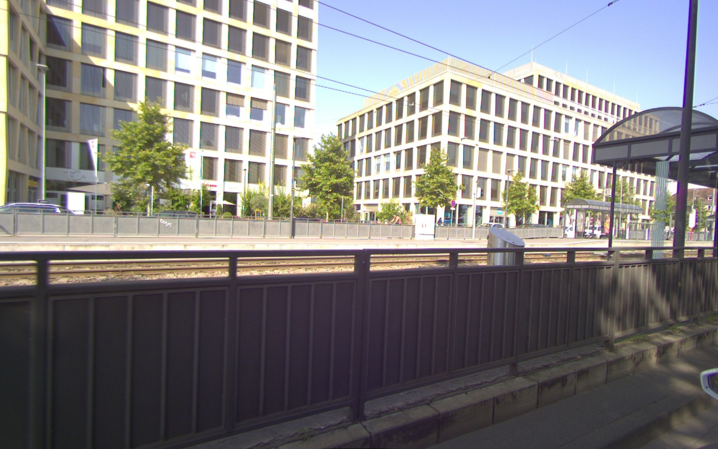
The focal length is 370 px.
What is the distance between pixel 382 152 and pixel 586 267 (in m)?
50.6

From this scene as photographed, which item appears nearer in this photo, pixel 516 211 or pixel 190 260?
pixel 190 260

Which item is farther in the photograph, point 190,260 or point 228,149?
point 228,149

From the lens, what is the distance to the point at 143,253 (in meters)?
10.8

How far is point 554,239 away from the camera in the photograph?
2154 centimetres

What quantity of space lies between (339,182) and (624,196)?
4865cm

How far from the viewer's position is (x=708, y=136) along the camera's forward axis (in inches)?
205

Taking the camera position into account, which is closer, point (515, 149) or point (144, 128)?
point (144, 128)

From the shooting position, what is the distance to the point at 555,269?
8.13 m

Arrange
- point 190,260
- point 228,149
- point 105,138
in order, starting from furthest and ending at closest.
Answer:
1. point 228,149
2. point 105,138
3. point 190,260

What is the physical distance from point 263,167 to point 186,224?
103 feet

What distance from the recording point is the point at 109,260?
971 cm

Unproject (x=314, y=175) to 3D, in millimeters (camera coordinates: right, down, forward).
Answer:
(-3859, -4027, 29885)

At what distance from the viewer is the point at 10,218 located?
12.5 m

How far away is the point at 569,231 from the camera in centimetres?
2833

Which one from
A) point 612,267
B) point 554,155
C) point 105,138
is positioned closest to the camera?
point 612,267

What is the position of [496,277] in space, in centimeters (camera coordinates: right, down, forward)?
(98, 35, 269)

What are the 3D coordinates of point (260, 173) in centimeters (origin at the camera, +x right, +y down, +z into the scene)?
(-1255, -634, 4559)

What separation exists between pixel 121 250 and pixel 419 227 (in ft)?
47.8

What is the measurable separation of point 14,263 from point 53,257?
0.92 meters

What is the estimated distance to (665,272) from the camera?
4290 mm

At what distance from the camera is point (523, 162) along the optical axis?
54.5 m

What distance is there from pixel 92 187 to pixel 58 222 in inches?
817
